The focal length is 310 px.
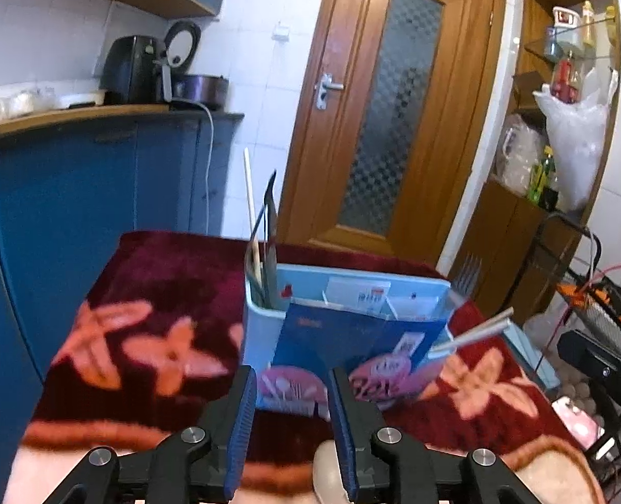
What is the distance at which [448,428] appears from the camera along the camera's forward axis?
24.8 centimetres

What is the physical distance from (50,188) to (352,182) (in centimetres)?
125.7

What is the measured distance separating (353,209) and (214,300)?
1250 millimetres

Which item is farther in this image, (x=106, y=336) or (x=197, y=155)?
(x=197, y=155)

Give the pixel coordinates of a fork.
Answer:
(465, 272)

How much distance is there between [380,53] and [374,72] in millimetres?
108

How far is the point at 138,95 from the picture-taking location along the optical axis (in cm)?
88.2

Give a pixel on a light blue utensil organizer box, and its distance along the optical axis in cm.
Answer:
[343, 333], 20.0 cm

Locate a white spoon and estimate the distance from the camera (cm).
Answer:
(330, 485), 17.3 cm

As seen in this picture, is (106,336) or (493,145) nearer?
(106,336)

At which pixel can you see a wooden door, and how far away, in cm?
(393, 114), 133.1 cm

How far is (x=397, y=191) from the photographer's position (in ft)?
4.844

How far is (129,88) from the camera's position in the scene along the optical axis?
0.839 m

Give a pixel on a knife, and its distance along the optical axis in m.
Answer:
(270,231), 0.210 m

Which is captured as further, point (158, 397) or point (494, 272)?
point (494, 272)

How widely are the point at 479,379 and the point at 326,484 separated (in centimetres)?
27.4

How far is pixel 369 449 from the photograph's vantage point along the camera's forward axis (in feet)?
0.226

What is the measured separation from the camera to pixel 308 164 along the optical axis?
1460 mm

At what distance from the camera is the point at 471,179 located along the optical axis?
1.385m

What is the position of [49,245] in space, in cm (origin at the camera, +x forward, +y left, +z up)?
(49.5, 54.4, 3.6)

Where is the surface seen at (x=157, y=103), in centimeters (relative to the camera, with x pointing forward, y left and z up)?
(94.7, 53.1, 55.2)

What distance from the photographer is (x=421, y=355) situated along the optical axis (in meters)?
0.230
